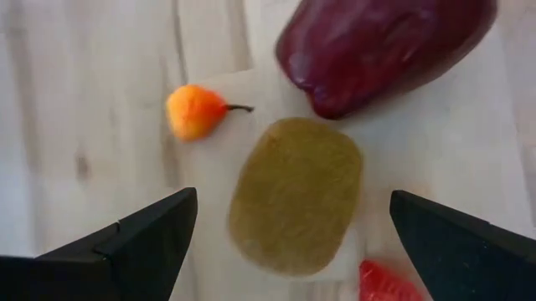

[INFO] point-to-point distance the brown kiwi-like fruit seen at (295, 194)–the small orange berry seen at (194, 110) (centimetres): 7.2
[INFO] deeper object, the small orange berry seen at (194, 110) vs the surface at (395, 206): small orange berry seen at (194, 110)
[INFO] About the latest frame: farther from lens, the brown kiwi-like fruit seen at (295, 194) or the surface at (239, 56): surface at (239, 56)
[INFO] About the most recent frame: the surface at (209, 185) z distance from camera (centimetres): 16.8
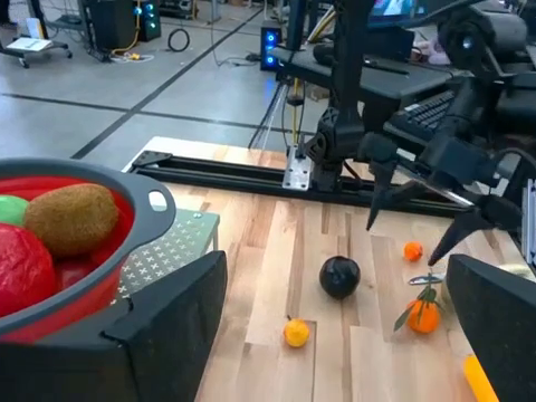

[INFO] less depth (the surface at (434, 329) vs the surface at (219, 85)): surface at (434, 329)
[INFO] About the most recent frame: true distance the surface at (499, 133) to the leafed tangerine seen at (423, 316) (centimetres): 24.5
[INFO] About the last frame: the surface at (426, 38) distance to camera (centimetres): 116.4
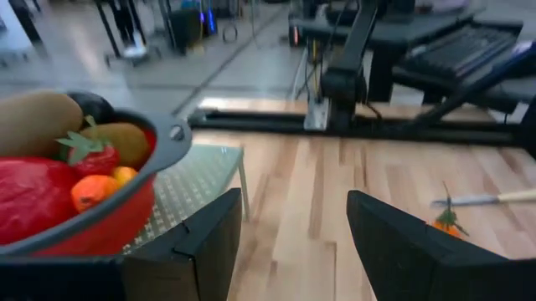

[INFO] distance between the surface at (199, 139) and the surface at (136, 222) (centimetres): 41.3
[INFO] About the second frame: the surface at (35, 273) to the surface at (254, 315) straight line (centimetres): 29.0
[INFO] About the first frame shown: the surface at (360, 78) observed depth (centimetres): 10.5
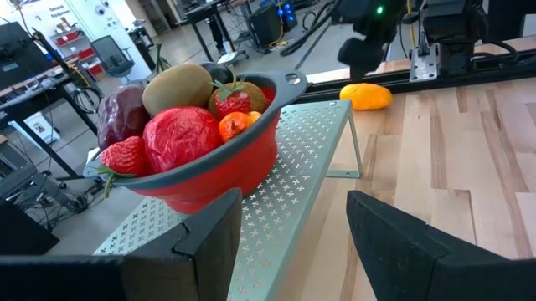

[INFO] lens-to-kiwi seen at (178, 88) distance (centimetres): 25.0
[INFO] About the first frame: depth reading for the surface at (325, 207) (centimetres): 11.0
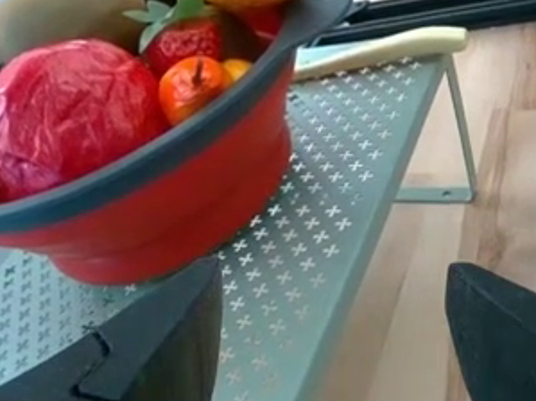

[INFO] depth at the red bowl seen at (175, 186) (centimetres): 22.1
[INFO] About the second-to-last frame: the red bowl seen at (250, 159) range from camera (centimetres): 24.1
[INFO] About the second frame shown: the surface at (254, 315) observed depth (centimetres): 47.9
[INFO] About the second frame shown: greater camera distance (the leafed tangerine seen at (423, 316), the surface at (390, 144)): leafed tangerine seen at (423, 316)
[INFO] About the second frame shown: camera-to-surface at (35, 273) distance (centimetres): 24.2
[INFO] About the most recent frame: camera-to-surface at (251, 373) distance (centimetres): 21.3
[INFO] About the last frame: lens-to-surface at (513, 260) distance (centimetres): 36.9
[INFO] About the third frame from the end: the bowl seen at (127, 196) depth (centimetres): 19.5
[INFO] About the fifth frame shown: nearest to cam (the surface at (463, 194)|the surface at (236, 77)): surface at (236, 77)
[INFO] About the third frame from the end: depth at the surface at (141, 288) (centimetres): 3.9
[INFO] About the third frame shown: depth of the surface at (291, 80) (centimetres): 303.6
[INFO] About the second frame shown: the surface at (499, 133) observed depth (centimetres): 36.1
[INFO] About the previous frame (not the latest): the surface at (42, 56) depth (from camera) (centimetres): 254.3
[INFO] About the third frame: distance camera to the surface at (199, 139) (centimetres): 64.0
